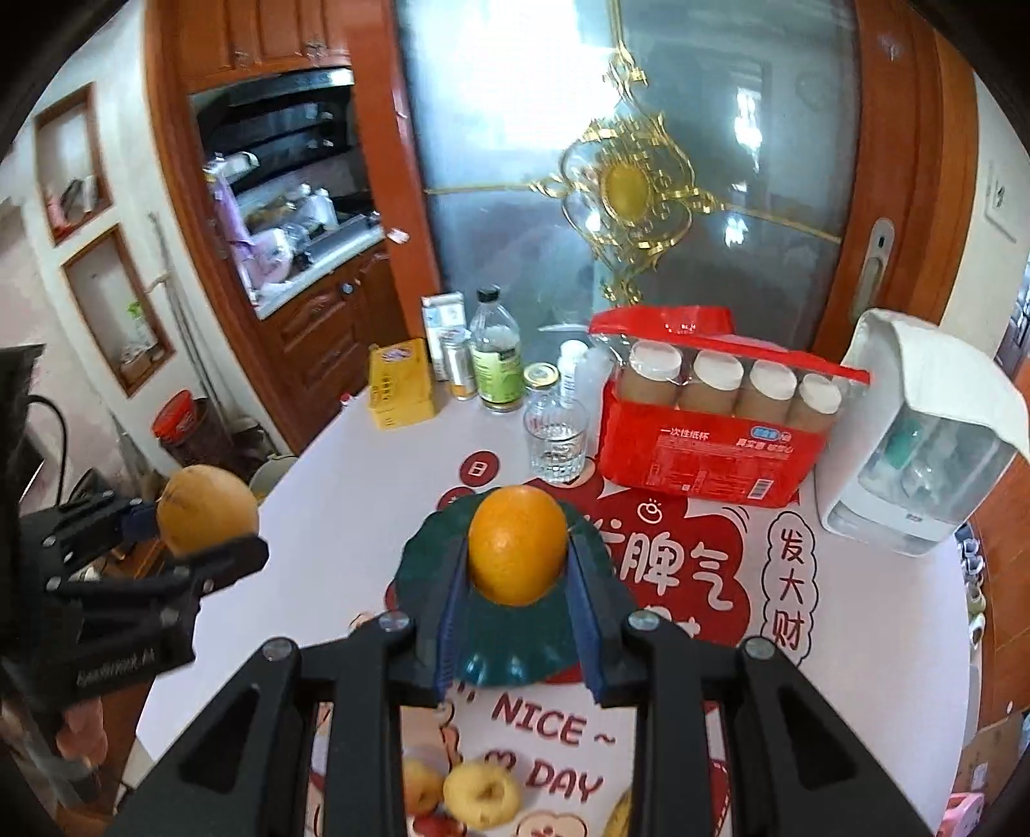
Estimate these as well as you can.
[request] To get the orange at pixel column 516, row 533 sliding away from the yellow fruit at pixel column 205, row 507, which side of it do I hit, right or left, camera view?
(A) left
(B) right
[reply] (A) left
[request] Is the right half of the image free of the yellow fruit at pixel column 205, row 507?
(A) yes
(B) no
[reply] (A) yes
